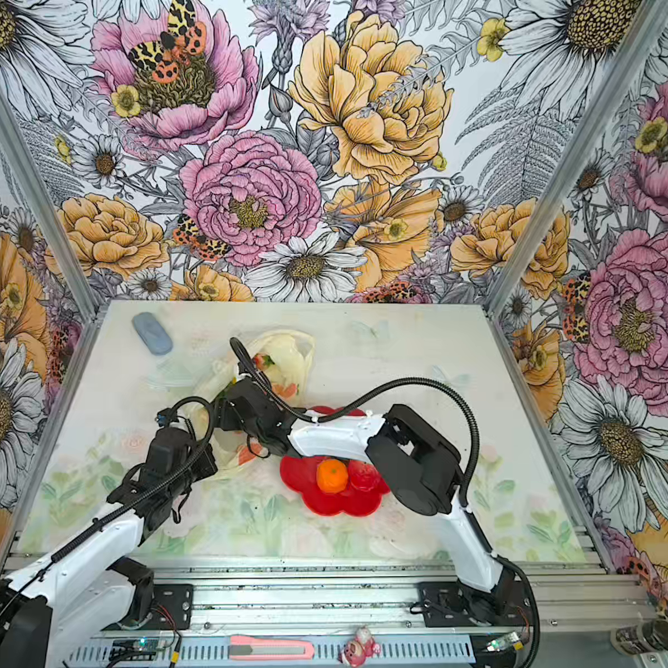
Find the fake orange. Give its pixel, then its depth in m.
(332, 476), 0.866 m
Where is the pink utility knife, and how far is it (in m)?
(243, 649), 0.715 m
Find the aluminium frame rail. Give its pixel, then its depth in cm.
(253, 592), 79.0 cm
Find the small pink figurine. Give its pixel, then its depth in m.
(355, 652), 0.690 m
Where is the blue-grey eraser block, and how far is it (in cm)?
(146, 325), 115.6 cm
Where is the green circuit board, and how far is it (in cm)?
(140, 646), 71.8 cm
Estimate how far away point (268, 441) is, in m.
0.736
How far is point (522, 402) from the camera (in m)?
1.046
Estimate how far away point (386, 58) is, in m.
0.803
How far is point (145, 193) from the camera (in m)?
1.006
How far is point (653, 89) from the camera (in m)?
0.751
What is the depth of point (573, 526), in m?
0.858
